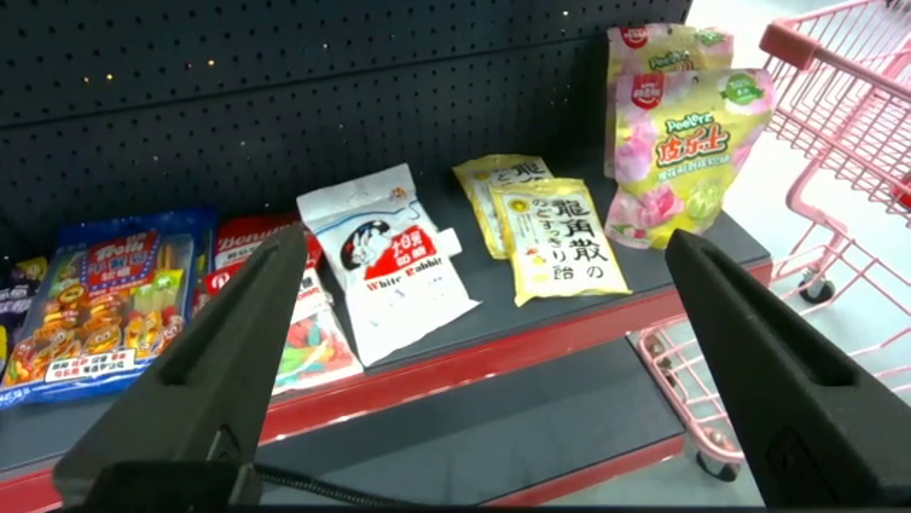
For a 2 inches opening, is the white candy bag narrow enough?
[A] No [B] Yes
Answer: A
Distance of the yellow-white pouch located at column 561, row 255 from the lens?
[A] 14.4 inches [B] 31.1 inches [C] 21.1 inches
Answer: C
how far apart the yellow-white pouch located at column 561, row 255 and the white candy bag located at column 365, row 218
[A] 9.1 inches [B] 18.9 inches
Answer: A
